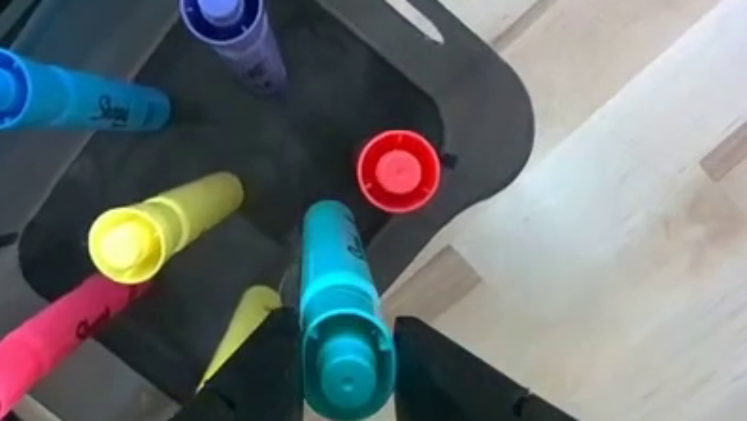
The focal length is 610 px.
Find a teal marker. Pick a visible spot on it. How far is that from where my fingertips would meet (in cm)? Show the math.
Where the fingertips would meet: at (356, 341), depth ≈ 11.0 cm
Teal marker: at (346, 335), depth ≈ 10.0 cm
Forward = object depth - fingertip depth = 10.0 - 11.0 = -1.0 cm
Right of the fingertips ≈ -0.3 cm
Down from the fingertips ≈ -0.3 cm
Straight-line distance = √(forward² + right² + down²) = √((-1.0)² + (-0.3)² + (-0.3)²) = 1.1 cm
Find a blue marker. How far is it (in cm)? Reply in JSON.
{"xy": [16, 93], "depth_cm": 14.2}
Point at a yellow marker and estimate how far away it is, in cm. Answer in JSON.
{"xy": [140, 231], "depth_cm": 14.4}
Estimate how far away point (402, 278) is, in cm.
26.5
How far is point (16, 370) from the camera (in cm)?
16.4
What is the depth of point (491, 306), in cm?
26.4
